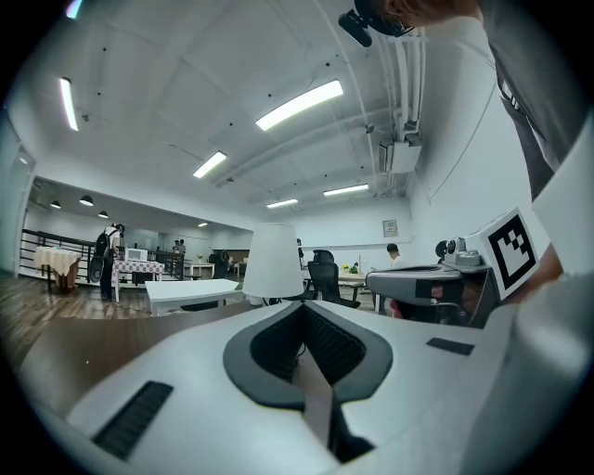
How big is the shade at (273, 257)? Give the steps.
Physical size ≈ 16.9 cm
Endpoints: (273, 224), (273, 297)
Size in the image = 297 - 224 = 73 px
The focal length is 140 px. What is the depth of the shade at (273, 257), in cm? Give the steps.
Depth = focal length * physical size / size in the image = 140 * 16.9 / 73 = 32.4 cm
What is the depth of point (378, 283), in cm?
12.7
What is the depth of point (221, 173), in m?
3.609
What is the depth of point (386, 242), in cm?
402.0
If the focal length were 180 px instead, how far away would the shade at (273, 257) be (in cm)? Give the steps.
Depth = focal length * physical size / size in the image = 180 * 16.9 / 73 = 41.7 cm
